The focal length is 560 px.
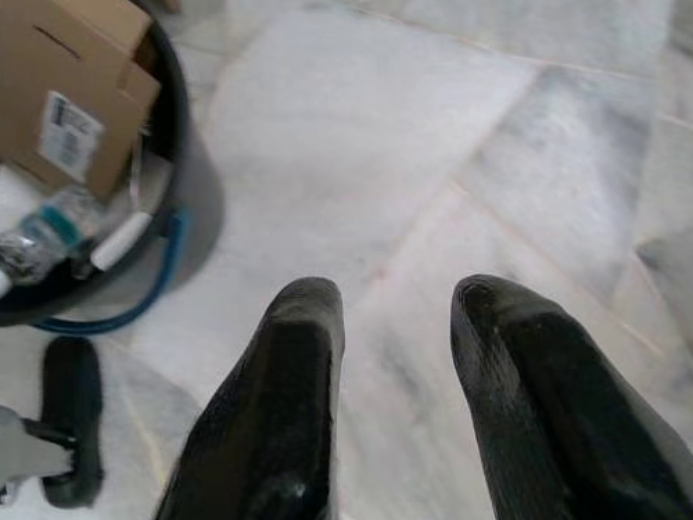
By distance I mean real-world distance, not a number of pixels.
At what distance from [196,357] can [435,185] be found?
35.2 cm

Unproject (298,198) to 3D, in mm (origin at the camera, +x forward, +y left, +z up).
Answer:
(678, 59, 74)

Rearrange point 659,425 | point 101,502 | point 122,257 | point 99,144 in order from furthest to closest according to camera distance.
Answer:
point 101,502
point 99,144
point 122,257
point 659,425

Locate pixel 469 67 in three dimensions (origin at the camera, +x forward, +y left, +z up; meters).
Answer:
(0.695, -0.149, 0.236)

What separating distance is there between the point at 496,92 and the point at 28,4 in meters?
0.514

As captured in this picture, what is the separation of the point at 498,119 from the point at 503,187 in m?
0.084

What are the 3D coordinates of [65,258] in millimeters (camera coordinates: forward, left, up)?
(511, 262, 1)

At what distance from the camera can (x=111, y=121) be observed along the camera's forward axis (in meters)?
0.441

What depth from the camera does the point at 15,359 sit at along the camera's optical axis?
654mm

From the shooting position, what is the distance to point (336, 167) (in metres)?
0.682

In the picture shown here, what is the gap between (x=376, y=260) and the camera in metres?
0.675

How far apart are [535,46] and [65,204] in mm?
568

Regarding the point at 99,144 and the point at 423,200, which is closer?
the point at 99,144

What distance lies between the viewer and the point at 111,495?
2.126 ft

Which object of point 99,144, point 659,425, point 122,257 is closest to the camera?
point 659,425

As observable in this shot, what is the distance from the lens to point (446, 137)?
0.688 metres

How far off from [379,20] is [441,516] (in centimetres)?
59.6

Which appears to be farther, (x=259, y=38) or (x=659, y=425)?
(x=259, y=38)

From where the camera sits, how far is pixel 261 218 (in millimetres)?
674

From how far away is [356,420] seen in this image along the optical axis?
66.0 cm

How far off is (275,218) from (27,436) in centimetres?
34.4

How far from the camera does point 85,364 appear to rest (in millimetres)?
631

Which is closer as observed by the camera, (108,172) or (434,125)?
(108,172)
